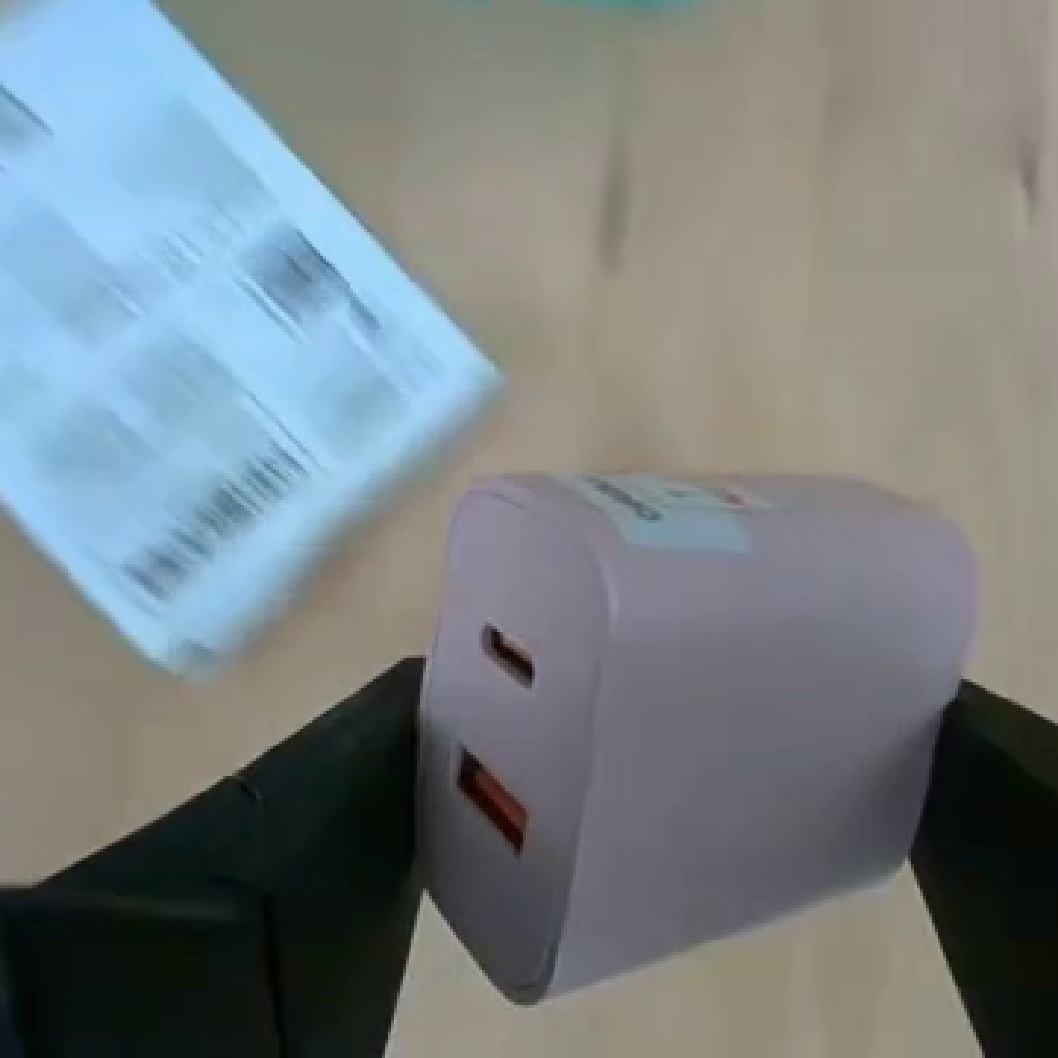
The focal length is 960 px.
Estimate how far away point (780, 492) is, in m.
0.089
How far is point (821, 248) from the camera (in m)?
0.195
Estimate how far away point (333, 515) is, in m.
0.172
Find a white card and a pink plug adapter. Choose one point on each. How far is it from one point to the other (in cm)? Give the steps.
White card: pixel (45, 218), depth: about 17.2 cm
Pink plug adapter: pixel (703, 633), depth: about 7.5 cm
Difference across the image: about 12.3 cm
Depth difference = 17.2 - 7.5 = 9.7 cm
Total distance = sqrt(difference across the image^2 + depth difference^2) = sqrt(12.3^2 + 9.7^2) = 15.7 cm
